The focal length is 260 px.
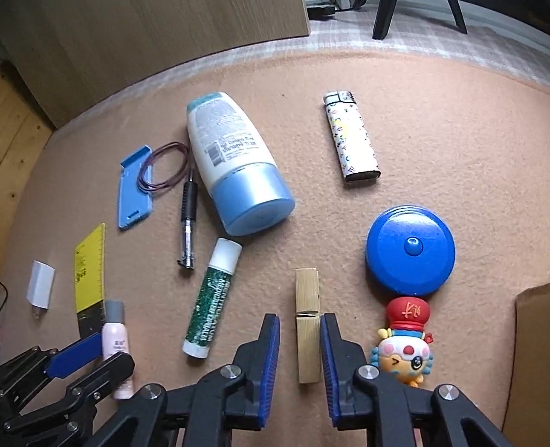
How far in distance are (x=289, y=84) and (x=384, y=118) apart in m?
0.092

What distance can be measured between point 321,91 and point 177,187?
141 millimetres

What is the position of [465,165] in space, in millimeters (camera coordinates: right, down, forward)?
(127, -44, 141)

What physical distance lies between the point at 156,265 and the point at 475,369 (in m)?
0.214

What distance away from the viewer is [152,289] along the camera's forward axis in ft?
0.550

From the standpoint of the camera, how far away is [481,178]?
0.441 ft

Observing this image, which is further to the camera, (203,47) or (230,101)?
(203,47)

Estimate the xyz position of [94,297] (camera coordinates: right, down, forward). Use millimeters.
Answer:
(-158, 57, 182)

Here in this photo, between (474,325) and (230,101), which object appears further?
(230,101)

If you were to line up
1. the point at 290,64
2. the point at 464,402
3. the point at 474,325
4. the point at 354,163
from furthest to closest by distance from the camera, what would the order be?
the point at 290,64
the point at 354,163
the point at 474,325
the point at 464,402

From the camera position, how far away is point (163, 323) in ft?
0.510

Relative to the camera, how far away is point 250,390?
6.8 cm

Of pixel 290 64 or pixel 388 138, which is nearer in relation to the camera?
pixel 388 138

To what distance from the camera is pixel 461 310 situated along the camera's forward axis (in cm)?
11.0

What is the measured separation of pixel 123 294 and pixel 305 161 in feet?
0.547

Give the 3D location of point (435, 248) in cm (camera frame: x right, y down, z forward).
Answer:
(8.1, 1.1, 11.6)

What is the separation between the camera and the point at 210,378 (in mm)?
70

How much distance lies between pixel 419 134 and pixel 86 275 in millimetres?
298

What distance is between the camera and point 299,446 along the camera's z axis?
4.10 inches

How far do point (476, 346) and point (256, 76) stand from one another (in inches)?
11.02

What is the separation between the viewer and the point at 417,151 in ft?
0.507

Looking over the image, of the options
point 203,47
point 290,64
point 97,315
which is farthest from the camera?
point 203,47

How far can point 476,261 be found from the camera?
0.117m
